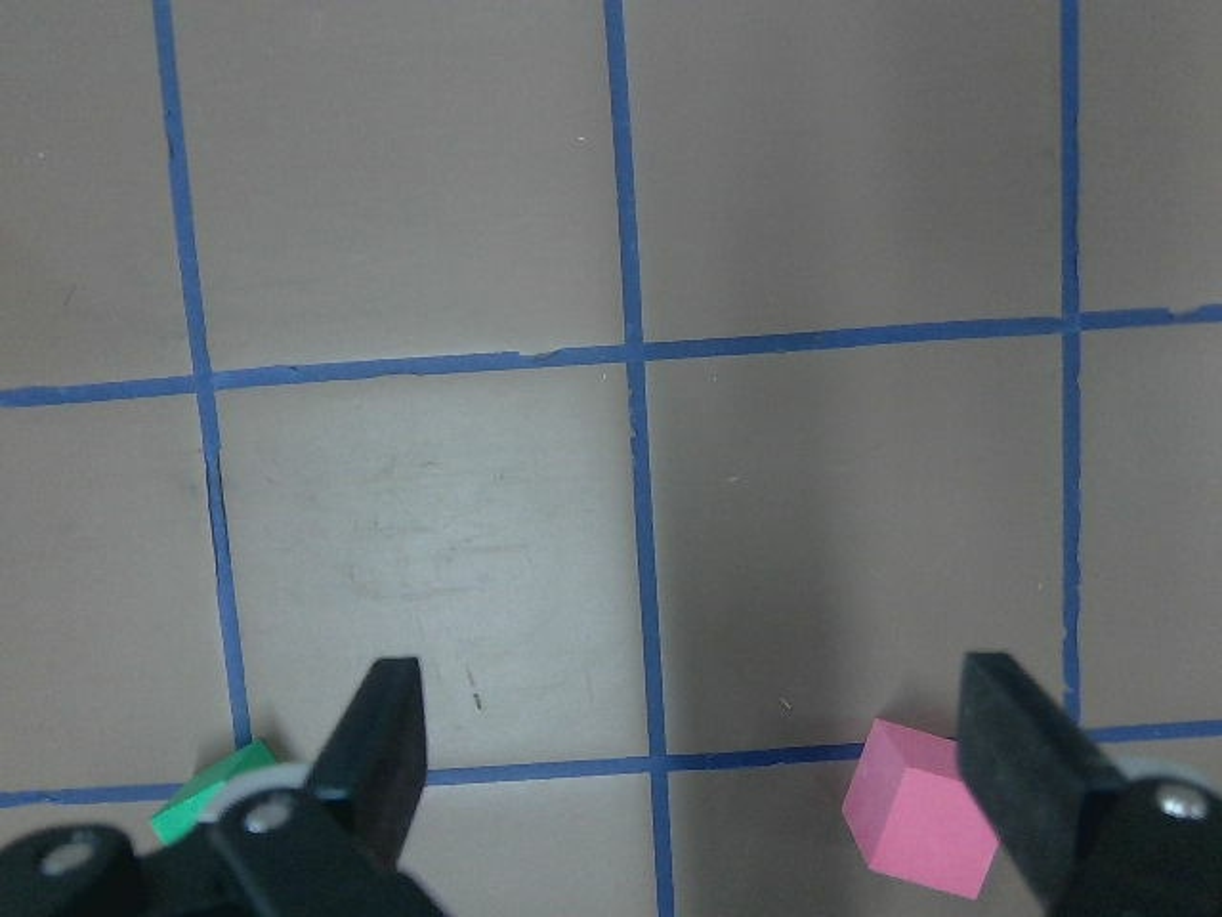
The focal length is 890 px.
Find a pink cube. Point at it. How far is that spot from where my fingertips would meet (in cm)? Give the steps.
Where the fingertips would meet: at (690, 672), depth ~ 15.9 cm
Pink cube: at (923, 837), depth ~ 45.5 cm
Ahead = object depth - fingertip depth = 45.5 - 15.9 = 29.6 cm
Right of the fingertips ~ 14.0 cm
Down from the fingertips ~ 15.6 cm
Straight-line distance = sqrt(ahead**2 + right**2 + down**2) = sqrt(29.6**2 + 14.0**2 + 15.6**2) = 36.3 cm
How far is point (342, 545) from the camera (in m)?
0.502
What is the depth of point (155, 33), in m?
0.471
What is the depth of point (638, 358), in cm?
49.0
